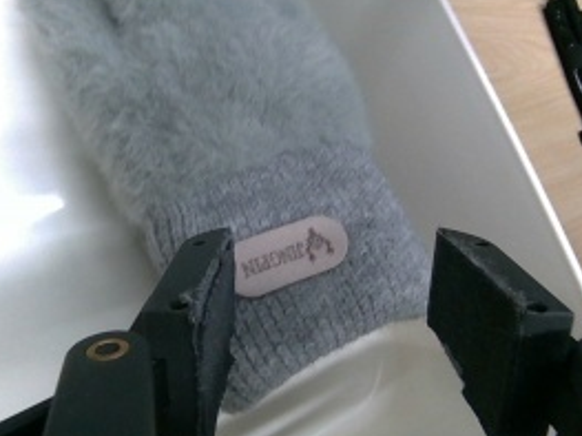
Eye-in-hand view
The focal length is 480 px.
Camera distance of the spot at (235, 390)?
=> Approx. 12.9 cm
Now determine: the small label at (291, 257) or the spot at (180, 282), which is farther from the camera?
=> The small label at (291, 257)
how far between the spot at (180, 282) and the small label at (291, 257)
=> Approx. 5.8 cm
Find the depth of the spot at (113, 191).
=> Approx. 14.2 cm
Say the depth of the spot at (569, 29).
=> Approx. 43.4 cm
